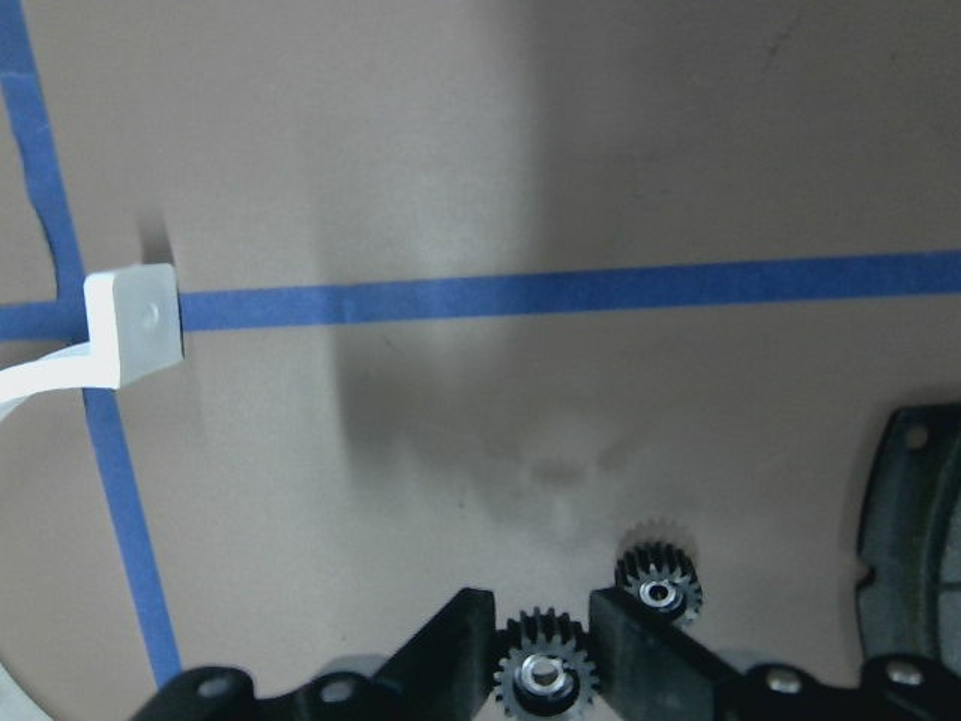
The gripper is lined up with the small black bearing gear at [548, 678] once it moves 1 mm to the right and 4 mm down.
